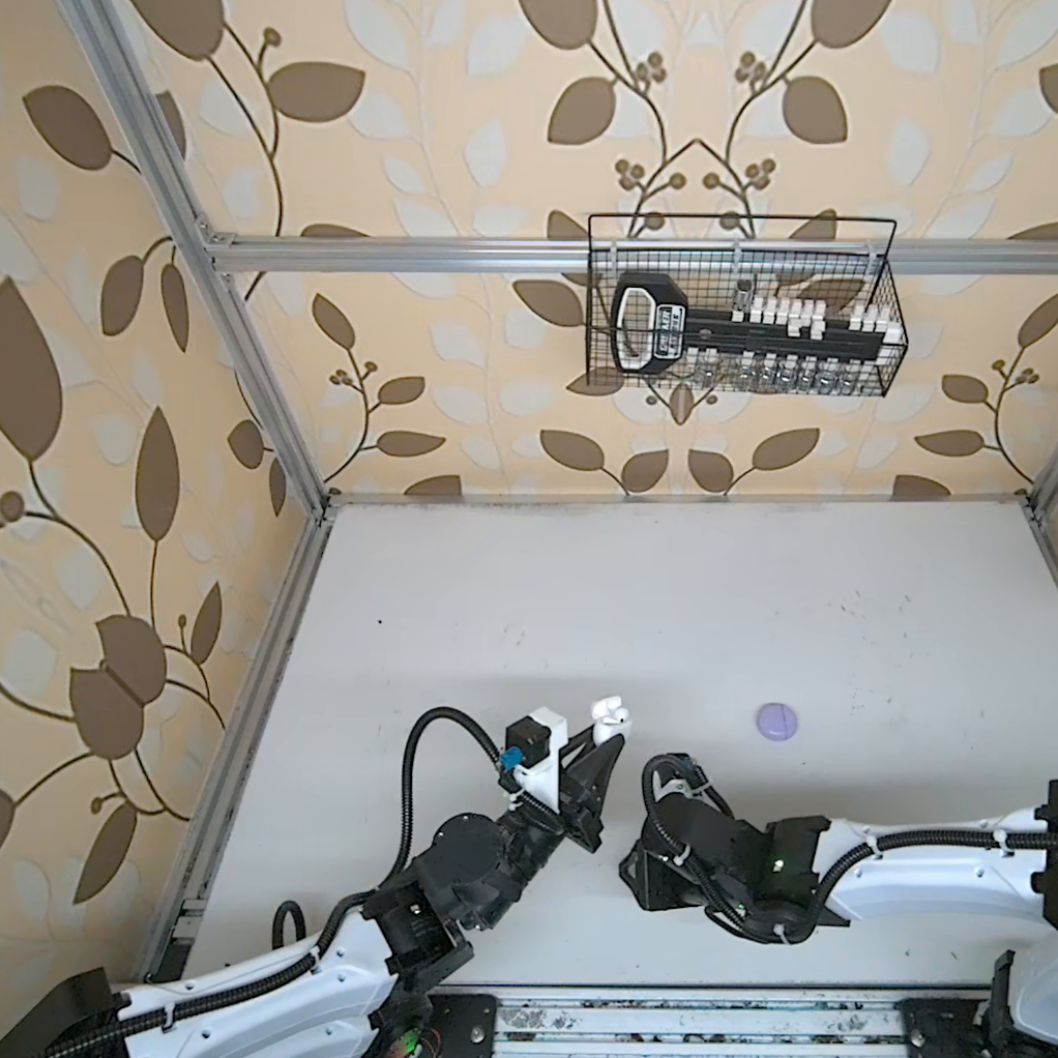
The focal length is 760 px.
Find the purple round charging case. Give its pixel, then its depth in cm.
(779, 722), 96.4 cm
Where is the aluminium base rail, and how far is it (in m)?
(544, 1042), 0.763 m
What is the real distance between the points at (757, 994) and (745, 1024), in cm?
3.0
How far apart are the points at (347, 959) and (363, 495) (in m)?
0.849
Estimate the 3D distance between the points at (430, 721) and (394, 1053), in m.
0.284
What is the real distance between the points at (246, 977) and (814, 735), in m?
0.667
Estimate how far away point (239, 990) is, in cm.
50.1
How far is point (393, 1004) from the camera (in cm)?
60.2
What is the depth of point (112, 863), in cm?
81.3
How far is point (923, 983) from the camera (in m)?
0.784
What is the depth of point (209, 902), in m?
0.849
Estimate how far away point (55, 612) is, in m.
0.724
